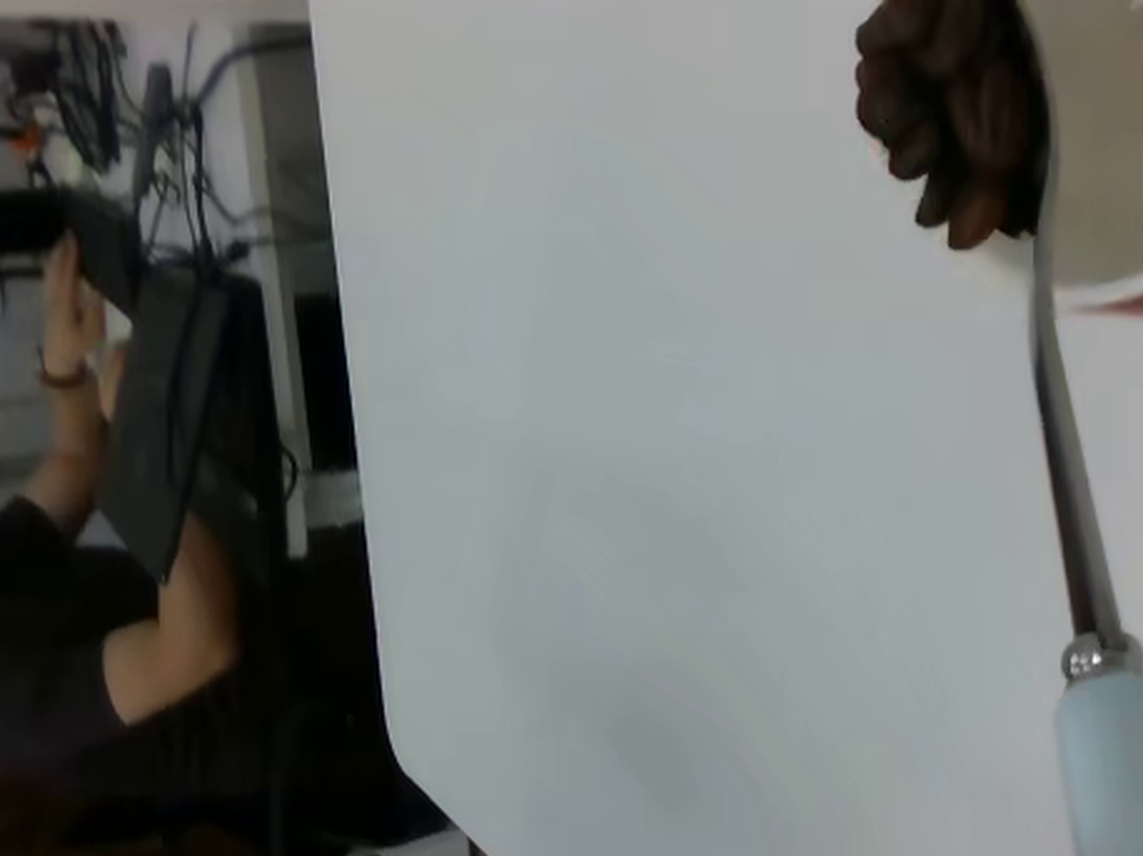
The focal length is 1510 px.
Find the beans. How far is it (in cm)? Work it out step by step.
Pixel: (952, 98)
Endpoints: (862, 124), (1046, 124)
Size in the image = 1046 − 862 = 184 px
True size ≈ 3.0 cm
Depth = focal length × true size ÷ size in the image = 1510 × 3.0 ÷ 184 = 24.6 cm
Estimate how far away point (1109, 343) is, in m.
0.315
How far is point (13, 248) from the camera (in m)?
2.023
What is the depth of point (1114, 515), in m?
0.323
